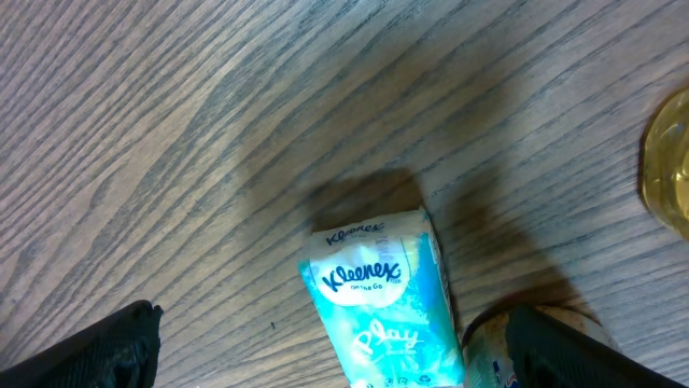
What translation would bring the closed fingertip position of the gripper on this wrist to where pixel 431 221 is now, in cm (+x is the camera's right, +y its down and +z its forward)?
(3.8, -2.3, 5.2)

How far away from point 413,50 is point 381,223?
0.064 metres

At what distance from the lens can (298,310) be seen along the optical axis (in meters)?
0.177

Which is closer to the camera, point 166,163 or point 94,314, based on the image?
point 166,163

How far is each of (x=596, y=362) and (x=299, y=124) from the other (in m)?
0.115

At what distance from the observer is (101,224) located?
0.577ft

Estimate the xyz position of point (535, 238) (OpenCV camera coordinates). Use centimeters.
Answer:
(8.0, 1.9, 14.3)

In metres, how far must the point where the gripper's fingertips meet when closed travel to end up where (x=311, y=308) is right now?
0.085

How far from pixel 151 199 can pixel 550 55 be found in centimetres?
17.6

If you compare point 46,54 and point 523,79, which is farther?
point 46,54

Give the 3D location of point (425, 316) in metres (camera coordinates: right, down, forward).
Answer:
(0.032, 0.047, 0.132)

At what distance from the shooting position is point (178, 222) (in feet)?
0.551

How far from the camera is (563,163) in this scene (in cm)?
13.0

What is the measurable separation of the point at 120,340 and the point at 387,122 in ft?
0.350

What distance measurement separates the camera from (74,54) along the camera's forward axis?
0.471 ft

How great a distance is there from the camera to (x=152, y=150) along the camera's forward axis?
0.155 metres

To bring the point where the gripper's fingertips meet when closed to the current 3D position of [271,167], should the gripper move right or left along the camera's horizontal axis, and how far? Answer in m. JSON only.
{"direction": "left", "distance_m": 0.030}

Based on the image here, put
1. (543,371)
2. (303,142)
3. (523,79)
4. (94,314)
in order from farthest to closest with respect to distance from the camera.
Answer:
(94,314) > (303,142) > (523,79) > (543,371)

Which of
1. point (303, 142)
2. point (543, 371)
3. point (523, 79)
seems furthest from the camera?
point (303, 142)

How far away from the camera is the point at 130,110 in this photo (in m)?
0.149

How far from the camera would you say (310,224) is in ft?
0.514

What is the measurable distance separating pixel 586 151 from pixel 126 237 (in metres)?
0.209

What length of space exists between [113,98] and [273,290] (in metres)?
0.113

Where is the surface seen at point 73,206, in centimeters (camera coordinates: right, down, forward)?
(-13.5, 0.7, 17.4)

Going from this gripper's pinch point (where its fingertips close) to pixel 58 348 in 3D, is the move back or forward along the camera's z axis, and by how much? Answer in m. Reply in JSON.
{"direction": "back", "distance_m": 0.029}

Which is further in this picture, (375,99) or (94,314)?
(94,314)

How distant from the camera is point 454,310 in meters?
0.162
